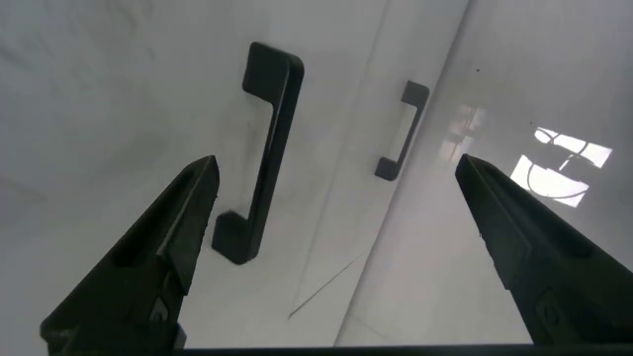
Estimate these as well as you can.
point (26, 185) range from camera (inches):
3.5
point (524, 44) depth value (inches):
17.3
greater camera distance (point (249, 170), point (443, 167)):
point (443, 167)
estimated 3D distance, point (536, 32) to point (493, 65) (inches):
2.5
